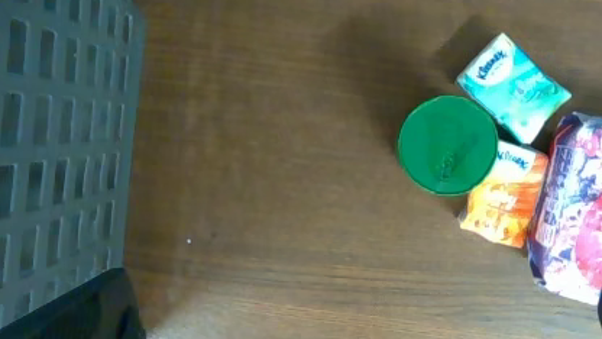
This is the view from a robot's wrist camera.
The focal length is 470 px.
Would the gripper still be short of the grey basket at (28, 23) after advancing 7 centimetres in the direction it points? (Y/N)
Y

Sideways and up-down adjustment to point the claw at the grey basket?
left 17.9 centimetres / up 1.3 centimetres

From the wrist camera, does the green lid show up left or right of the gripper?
right

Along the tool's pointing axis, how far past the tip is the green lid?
20.3 centimetres

